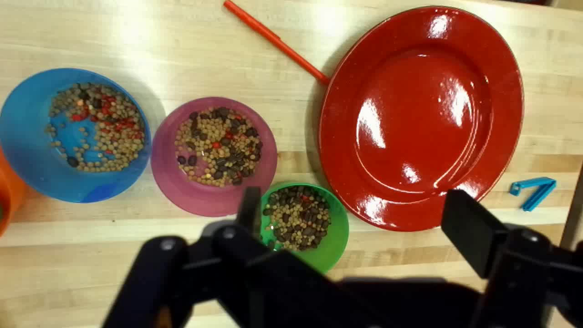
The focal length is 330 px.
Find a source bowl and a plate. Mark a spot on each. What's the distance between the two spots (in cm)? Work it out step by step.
Source bowl: pixel (27, 137), depth ≈ 30.3 cm
Plate: pixel (419, 123), depth ≈ 39.2 cm
Difference in the image plane ≈ 38.9 cm
Depth difference = 39.2 − 30.3 = 8.9 cm
Distance = √(difference in the image plane² + depth difference²) = √(38.9² + 8.9²) = 39.9 cm
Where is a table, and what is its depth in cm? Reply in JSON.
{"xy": [69, 273], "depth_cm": 36.7}
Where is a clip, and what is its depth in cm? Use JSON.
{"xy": [537, 182], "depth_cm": 44.2}
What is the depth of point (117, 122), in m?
0.324
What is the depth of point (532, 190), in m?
0.453
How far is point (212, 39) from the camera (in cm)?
33.3
